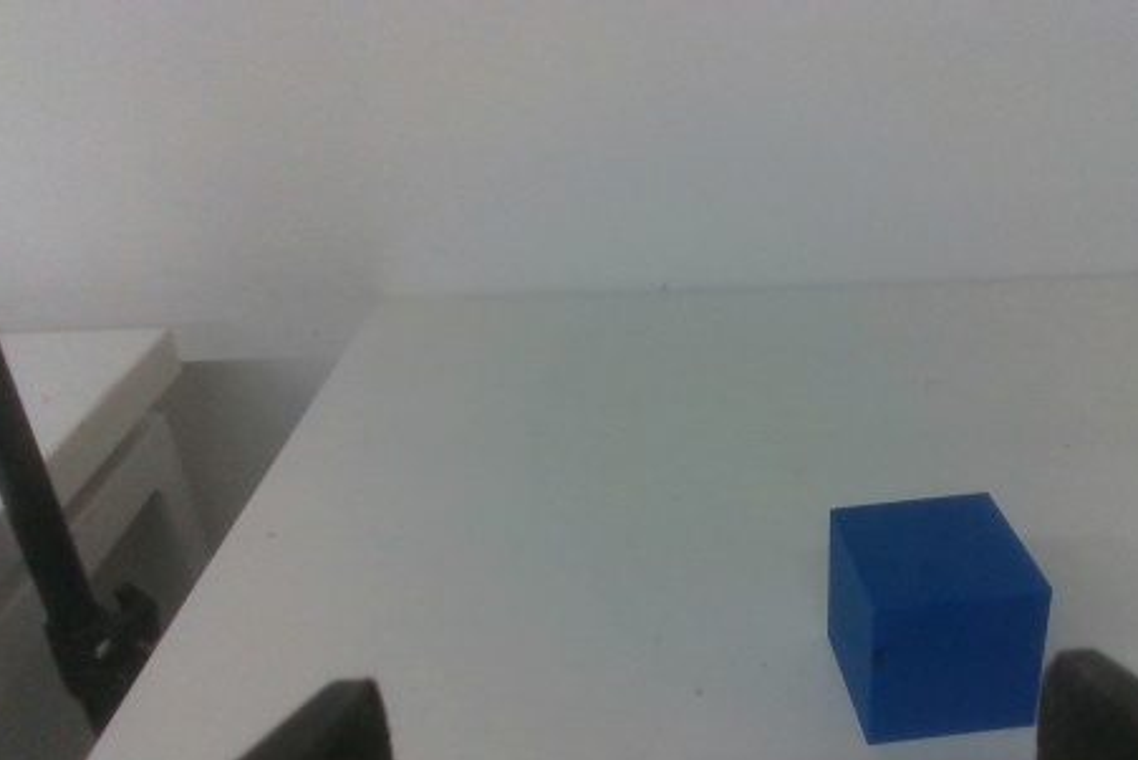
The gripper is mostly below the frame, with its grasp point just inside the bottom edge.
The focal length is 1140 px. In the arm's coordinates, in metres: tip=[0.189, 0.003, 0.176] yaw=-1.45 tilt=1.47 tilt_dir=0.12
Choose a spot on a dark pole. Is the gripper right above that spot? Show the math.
Dark pole: at (99, 665)
Where the gripper would land: below the picture
Gap right in the picture: about -0.258 m
Gap up in the picture: about 0.299 m
Picture right, in the arm's axes = (cos(yaw), sin(yaw)) = (cos(-1.45), sin(-1.45)) = (0.121, -0.993)
Picture up, in the arm's axes = (-sin(yaw), cos(yaw)) = (0.993, 0.121)
Move = gap right * picture right + gap up * picture up = -0.258 * (0.121, -0.993) + 0.299 * (0.993, 0.121) = (0.266, 0.292) m
New position = tip + move = (0.189, 0.003) + (0.266, 0.292) = (0.455, 0.295) m
Length of the move = sqrt(0.266^2 + 0.292^2) = 0.395 m
Lined up (within 0.02 m)? 0.395 >= 0.02, so no
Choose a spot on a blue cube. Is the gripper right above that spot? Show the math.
Blue cube: at (934, 584)
Where the gripper would land: below the picture
Gap right in the picture: about 0.062 m
Gap up in the picture: about 0.168 m
Picture right, in the arm's axes = (cos(yaw), sin(yaw)) = (cos(-1.45), sin(-1.45)) = (0.121, -0.993)
Picture up, in the arm's axes = (-sin(yaw), cos(yaw)) = (0.993, 0.121)
Move = gap right * picture right + gap up * picture up = 0.062 * (0.121, -0.993) + 0.168 * (0.993, 0.121) = (0.174, -0.041) m
New position = tip + move = (0.189, 0.003) + (0.174, -0.041) = (0.363, -0.038) m
Length of the move = sqrt(0.174^2 + (-0.041)^2) = 0.179 m
Lined up (within 0.02 m)? 0.179 >= 0.02, so no
